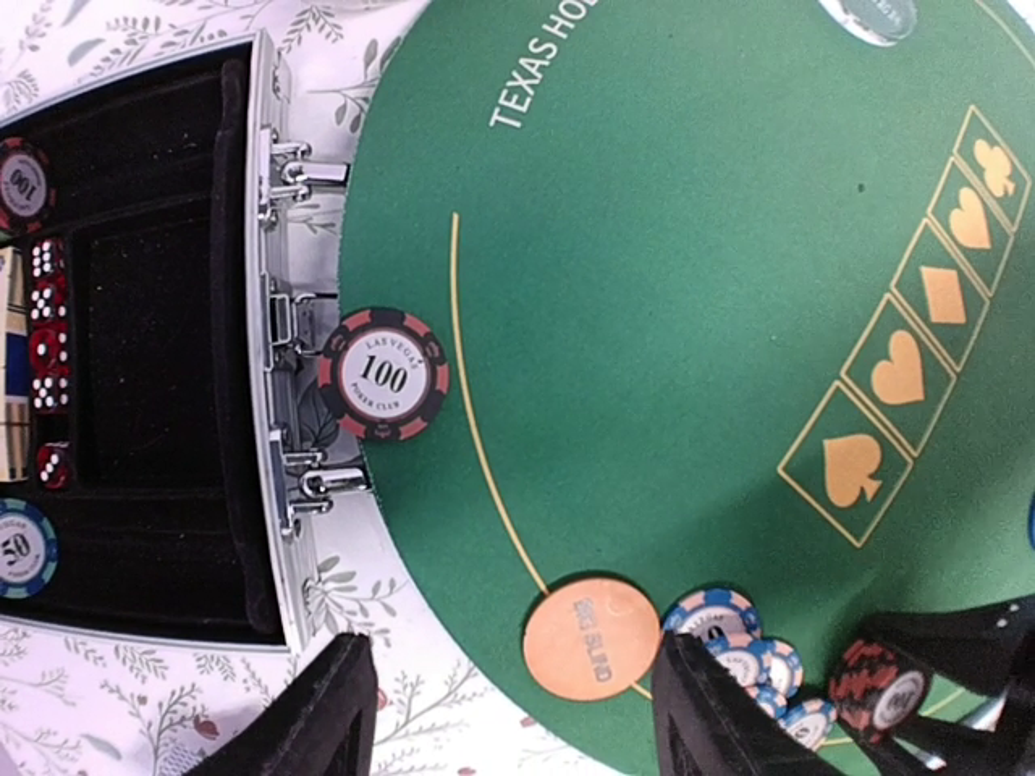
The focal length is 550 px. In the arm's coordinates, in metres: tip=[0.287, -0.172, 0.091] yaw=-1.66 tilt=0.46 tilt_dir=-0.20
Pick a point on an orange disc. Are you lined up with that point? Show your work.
Orange disc: at (594, 631)
Going straight down, the gripper lands at: (502, 540)
Gap right in the picture ≈ 0.031 m
Gap up in the picture ≈ -0.034 m
Picture right, in the arm's axes = (cos(yaw), sin(yaw)) = (cos(-1.66), sin(-1.66)) = (-0.089, -0.996)
Picture up, in the arm's axes = (-sin(yaw), cos(yaw)) = (0.996, -0.089)
Move = gap right · picture right + gap up · picture up = 0.031 · (-0.089, -0.996) + (-0.034) · (0.996, -0.089) = (-0.037, -0.028) m
Target = tip + move = (0.287, -0.172) + (-0.037, -0.028) = (0.250, -0.200) m
Length of the move = √((-0.037)² + (-0.028)²) = 0.046 m
Lined up (within 0.02 m)? 0.046 ≥ 0.02, so no
